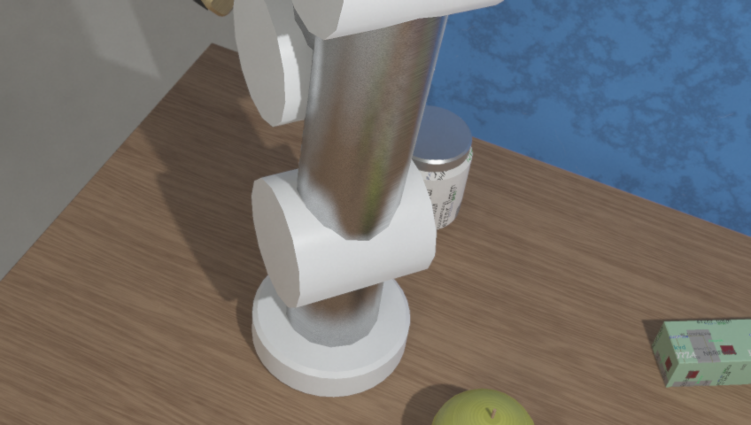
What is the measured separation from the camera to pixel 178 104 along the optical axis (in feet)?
3.559

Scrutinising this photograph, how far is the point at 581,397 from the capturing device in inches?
35.14

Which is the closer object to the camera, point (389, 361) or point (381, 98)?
point (381, 98)

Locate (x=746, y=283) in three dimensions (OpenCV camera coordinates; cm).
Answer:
(35.2, 6.8, 99.8)

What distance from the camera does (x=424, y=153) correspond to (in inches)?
36.82

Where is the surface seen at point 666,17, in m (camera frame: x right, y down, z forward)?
(0.294, -0.198, 1.062)

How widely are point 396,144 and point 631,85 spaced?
1.738ft

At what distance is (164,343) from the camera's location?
0.886 m

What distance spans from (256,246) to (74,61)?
122.0 cm

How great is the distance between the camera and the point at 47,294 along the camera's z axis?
90.8 centimetres

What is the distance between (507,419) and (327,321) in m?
0.161

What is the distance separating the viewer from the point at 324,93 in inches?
25.81

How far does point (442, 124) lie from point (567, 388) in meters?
0.261

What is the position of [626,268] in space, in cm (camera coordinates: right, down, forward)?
(23.8, 5.3, 99.6)

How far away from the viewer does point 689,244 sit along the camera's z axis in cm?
102.5

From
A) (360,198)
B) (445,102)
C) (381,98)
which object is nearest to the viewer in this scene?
(381,98)

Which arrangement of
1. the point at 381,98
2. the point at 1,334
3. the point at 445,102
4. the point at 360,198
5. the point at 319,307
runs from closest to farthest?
1. the point at 381,98
2. the point at 360,198
3. the point at 319,307
4. the point at 1,334
5. the point at 445,102

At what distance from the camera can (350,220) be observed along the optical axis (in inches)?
29.02

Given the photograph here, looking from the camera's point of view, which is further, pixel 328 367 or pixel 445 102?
pixel 445 102

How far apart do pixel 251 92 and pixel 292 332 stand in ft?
0.711

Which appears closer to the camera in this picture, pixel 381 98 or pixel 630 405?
pixel 381 98

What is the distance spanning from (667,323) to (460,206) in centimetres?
23.1

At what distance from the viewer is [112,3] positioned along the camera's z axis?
217.5 cm
